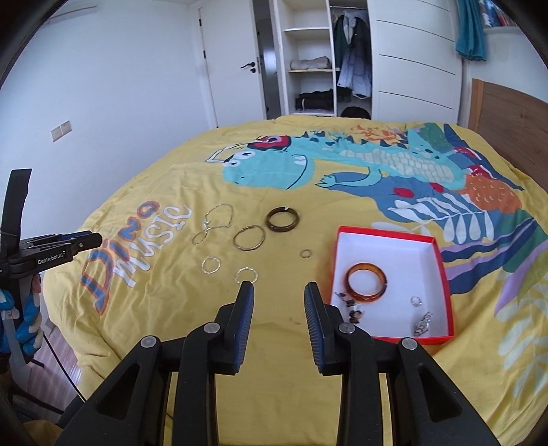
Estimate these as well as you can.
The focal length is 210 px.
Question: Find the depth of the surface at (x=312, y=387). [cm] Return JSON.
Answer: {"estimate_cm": 21.9}

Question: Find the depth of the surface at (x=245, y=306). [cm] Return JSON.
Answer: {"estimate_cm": 9.4}

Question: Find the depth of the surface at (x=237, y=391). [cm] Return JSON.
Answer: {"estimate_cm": 22.1}

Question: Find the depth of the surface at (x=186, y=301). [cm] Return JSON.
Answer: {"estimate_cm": 33.5}

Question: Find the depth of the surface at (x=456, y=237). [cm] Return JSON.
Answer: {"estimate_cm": 36.0}

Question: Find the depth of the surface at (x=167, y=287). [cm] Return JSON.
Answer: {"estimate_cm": 35.7}

